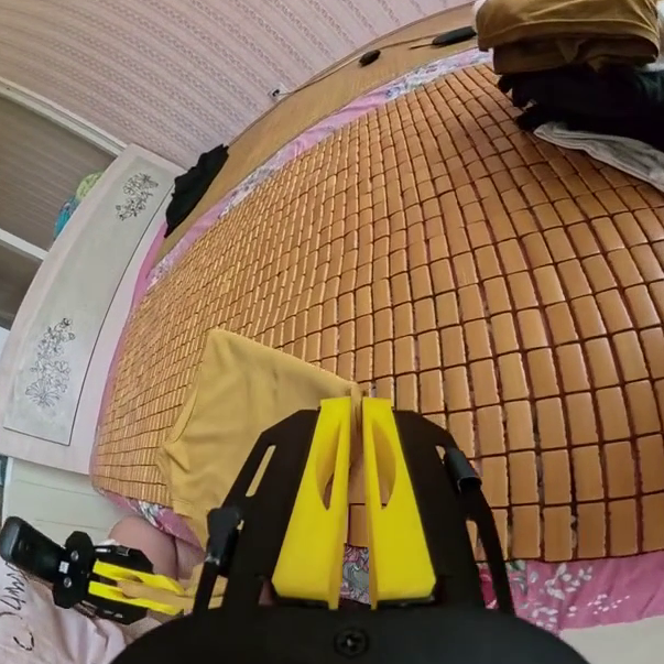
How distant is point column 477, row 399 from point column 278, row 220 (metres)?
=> 0.492 metres
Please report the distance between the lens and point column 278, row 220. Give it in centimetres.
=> 57.1 centimetres
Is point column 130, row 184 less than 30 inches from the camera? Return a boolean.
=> False
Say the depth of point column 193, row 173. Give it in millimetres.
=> 1419 millimetres
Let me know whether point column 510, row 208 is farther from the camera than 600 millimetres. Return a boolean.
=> False
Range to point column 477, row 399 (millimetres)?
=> 207 millimetres
